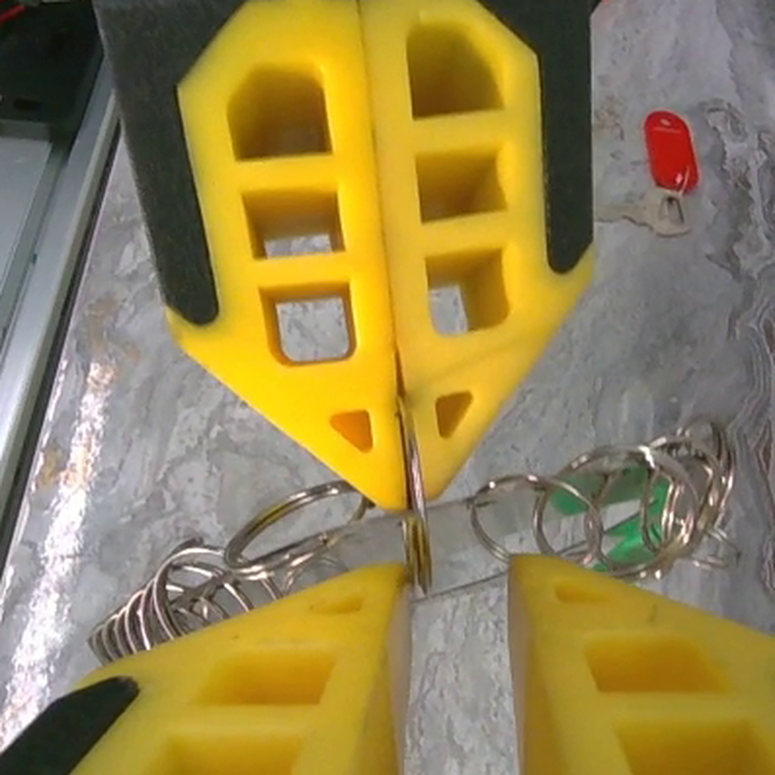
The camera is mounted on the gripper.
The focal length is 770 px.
Seen in this image, does the gripper lie left or right of the red key at x=670, y=157?
Options: left | right
=> left
Determine whether the green key at x=606, y=512 lies to the right or left of the gripper in image coordinates.
Options: left | right
=> right
Should the red key at x=670, y=157 go down or up in the frame in order to reach the green key at x=606, y=512?
Options: down | up
=> down
